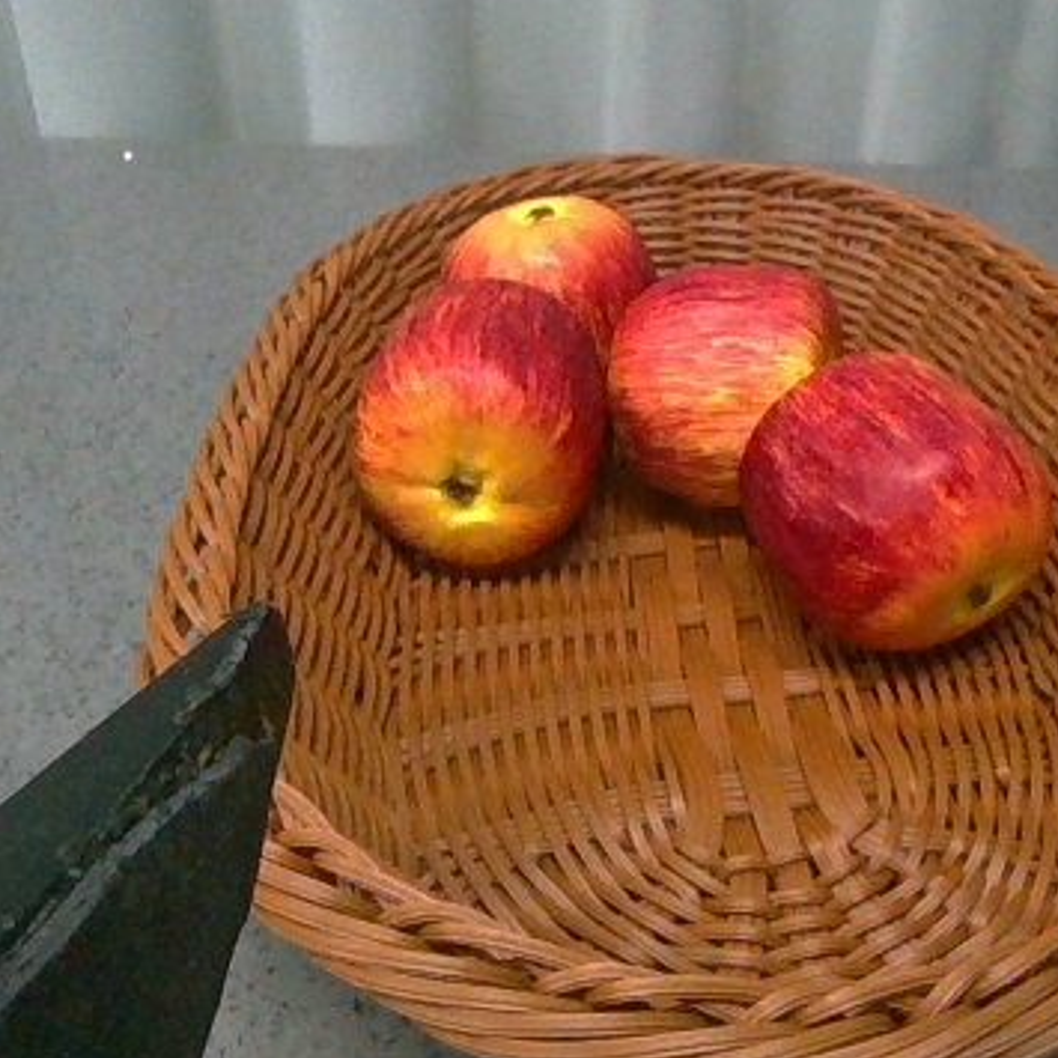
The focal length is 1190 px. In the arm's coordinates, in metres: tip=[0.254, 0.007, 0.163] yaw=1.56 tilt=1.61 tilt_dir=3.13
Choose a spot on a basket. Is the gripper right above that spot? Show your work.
Basket: at (695, 996)
Going straight down, the gripper lands: below the image
Error right in the image ≈ -0.002 m
Error up in the image ≈ 0.020 m
Image right, in the arm's axes = (cos(yaw), sin(yaw)) = (cos(1.56), sin(1.56)) = (0.011, 1.000)
Image up, in the arm's axes = (-sin(yaw), cos(yaw)) = (-1.000, 0.011)
Move = error right × image right + error up × image up = -0.002 × (0.011, 1.000) + 0.020 × (-1.000, 0.011) = (-0.020, -0.002) m
Goal = tip + move = (0.254, 0.007) + (-0.020, -0.002) = (0.234, 0.005) m
Distance to move = √((-0.020)² + (-0.002)²) = 0.02010 m
Lined up (within 0.02 m)? 0.02010 ≥ 0.02, so no
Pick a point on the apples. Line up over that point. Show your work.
Apples: at (889, 493)
Going straight down, the gripper lands: below the image
Error right in the image ≈ 0.043 m
Error up in the image ≈ 0.141 m
Image right, in the arm's axes = (cos(yaw), sin(yaw)) = (cos(1.56), sin(1.56)) = (0.011, 1.000)
Image up, in the arm's axes = (-sin(yaw), cos(yaw)) = (-1.000, 0.011)
Move = error right × image right + error up × image up = 0.043 × (0.011, 1.000) + 0.141 × (-1.000, 0.011) = (-0.141, 0.045) m
Goal = tip + move = (0.254, 0.007) + (-0.141, 0.045) = (0.113, 0.052) m
Distance to move = √((-0.141)² + 0.045²) = 0.148 m
Already lined up (within 0.02 m)? 0.148 ≥ 0.02, so no
